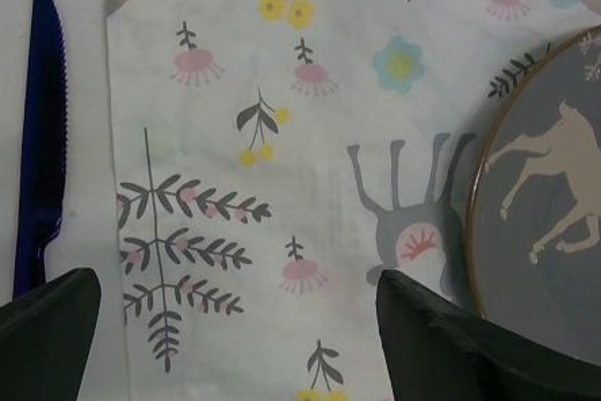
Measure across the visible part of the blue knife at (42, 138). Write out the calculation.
Physical size ≈ 1.9 cm
Edges: (23, 137), (65, 140)
Size in pixels = √((65 − 23)² + (140 − 137)²) = 42 px
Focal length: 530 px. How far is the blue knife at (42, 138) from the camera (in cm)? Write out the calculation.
Distance from the camera = focal length × physical size / size in pixels = 530 × 1.9 / 42 = 24.0 cm
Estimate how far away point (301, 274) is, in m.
0.266
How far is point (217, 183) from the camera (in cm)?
25.6
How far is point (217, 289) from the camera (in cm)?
25.9
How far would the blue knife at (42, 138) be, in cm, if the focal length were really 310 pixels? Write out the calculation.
Distance from the camera = focal length × physical size / size in pixels = 310 × 1.9 / 42 = 14.0 cm
